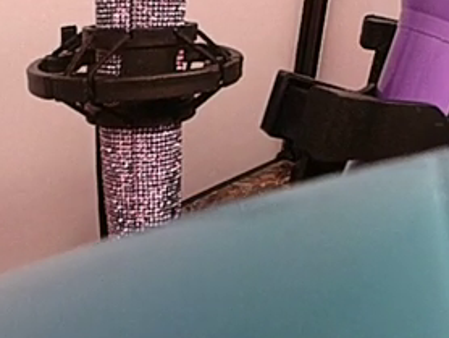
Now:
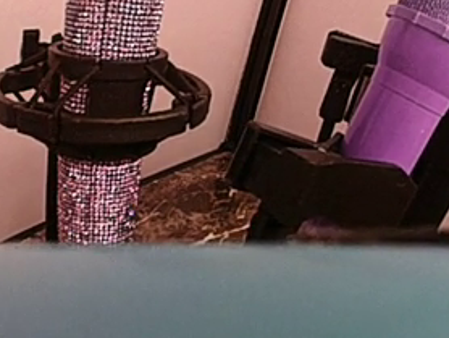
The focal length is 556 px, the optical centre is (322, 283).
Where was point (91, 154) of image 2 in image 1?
[130, 121]
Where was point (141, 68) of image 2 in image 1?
[171, 34]
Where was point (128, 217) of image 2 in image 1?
[173, 186]
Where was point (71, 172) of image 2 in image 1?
[113, 143]
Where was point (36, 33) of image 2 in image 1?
[73, 28]
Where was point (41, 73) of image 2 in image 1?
[78, 55]
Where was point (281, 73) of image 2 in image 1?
[330, 78]
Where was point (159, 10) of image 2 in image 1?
out of view
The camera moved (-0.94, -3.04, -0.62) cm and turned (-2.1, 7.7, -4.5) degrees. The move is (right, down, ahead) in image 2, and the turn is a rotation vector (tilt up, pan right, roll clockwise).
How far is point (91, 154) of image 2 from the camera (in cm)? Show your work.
In image 1: (130, 121)
Lens distortion: too large to triangulate
Depth by eye ~ 20.4 cm
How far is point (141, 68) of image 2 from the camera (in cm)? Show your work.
In image 1: (171, 34)
Lens distortion: too large to triangulate
Depth by eye ~ 19.8 cm
